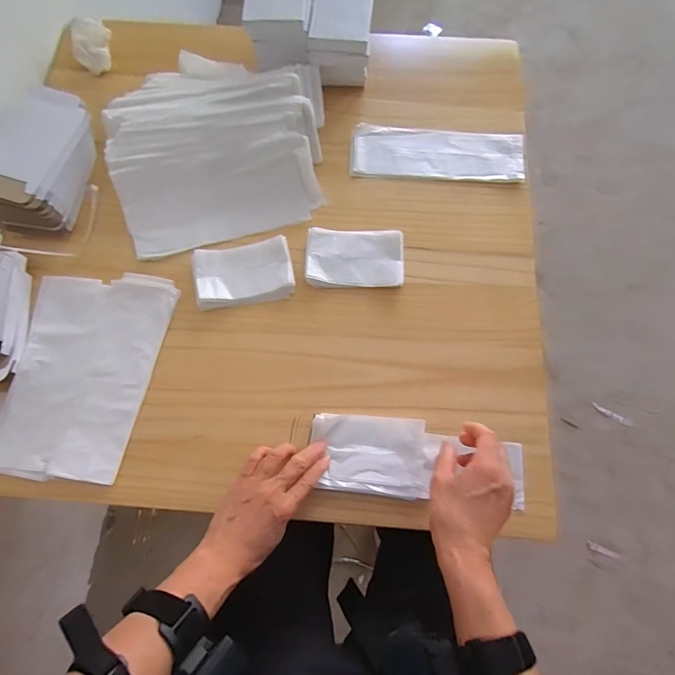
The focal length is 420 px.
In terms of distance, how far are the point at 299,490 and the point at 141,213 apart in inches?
16.43

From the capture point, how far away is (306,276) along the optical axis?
546 mm

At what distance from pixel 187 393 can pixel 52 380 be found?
0.166 meters

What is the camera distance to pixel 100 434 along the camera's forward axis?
496mm

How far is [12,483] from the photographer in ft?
1.560

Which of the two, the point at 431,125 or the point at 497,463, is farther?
the point at 431,125

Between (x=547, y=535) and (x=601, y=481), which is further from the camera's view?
(x=601, y=481)

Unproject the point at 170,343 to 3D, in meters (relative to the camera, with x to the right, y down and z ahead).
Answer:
(-0.215, 0.008, 0.534)

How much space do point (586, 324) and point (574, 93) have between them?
2.177 ft

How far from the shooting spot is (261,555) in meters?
0.410

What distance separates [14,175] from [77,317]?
0.204m

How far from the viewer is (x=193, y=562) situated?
381 millimetres

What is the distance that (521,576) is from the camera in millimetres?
898

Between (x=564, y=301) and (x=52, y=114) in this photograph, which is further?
(x=564, y=301)

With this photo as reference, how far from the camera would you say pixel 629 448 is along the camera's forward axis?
35.70 inches

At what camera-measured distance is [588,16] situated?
1226mm

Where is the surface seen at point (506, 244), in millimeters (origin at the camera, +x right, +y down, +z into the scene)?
(225, -124, 553)

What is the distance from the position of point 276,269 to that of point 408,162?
259 mm

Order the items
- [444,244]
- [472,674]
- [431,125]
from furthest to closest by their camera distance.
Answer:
[431,125] > [444,244] > [472,674]

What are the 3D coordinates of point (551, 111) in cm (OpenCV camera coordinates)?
(60.7, -64.1, 117.1)

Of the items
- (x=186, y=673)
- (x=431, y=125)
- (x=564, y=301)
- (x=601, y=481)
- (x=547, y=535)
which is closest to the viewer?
(x=186, y=673)

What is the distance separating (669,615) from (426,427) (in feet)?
2.524

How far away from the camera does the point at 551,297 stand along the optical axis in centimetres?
106.8
